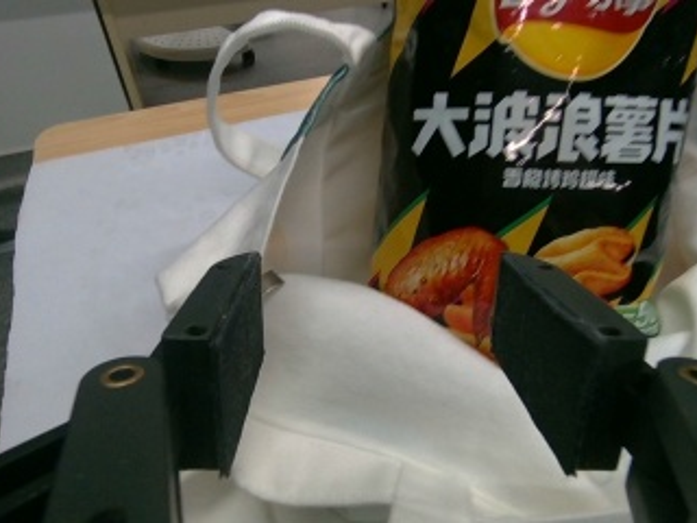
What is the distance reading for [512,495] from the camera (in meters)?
0.159

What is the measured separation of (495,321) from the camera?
10.5 cm

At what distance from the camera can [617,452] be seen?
75 mm

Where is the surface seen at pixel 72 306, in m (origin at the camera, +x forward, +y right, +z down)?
(0.261, -0.157, 0.026)

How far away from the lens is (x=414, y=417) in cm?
17.0

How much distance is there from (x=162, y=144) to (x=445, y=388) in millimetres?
313

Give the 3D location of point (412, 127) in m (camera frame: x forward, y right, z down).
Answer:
(0.177, 0.024, -0.050)

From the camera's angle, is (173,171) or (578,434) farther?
(173,171)

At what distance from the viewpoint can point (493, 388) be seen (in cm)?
16.4

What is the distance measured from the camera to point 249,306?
0.295 feet

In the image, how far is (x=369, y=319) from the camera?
0.178 meters

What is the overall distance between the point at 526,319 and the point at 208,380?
0.193 feet

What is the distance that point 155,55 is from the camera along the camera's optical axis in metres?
1.720

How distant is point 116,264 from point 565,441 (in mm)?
274

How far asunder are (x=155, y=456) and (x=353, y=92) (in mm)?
197

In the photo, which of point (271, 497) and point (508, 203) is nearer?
point (271, 497)

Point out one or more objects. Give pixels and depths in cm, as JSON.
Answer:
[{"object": "white cloth", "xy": [380, 369], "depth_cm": 17.1}]

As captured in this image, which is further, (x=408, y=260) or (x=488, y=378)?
(x=408, y=260)
